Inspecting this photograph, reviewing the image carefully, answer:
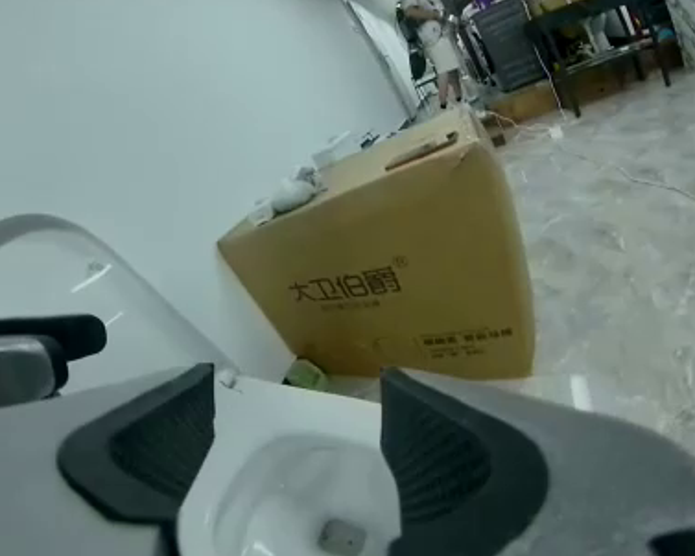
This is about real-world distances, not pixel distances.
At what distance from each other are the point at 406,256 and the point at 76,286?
2.197 ft

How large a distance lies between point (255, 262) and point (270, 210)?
0.558 feet

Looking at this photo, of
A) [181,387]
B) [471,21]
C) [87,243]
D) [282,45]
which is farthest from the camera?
[471,21]

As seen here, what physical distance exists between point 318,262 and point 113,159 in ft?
2.20

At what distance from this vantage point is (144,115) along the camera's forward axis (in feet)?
2.14

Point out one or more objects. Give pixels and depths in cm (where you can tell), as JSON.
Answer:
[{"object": "raised seat", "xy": [54, 266], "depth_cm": 34.1}, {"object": "bowl", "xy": [312, 523]}]

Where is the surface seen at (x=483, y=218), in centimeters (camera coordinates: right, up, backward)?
(25.7, 10.4, -50.2)

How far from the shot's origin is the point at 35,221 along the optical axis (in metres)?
0.31

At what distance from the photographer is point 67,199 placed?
0.47 m

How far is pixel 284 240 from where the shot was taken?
2.340 feet

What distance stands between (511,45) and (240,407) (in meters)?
3.35

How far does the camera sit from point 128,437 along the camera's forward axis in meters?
0.05

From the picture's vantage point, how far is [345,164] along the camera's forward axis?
3.132 ft

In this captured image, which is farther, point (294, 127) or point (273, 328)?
point (294, 127)

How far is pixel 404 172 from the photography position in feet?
1.63

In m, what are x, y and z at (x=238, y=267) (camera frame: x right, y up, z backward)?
(-0.356, 0.028, -0.870)

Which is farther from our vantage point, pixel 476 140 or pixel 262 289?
pixel 262 289

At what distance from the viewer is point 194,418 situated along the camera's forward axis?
2.99 inches
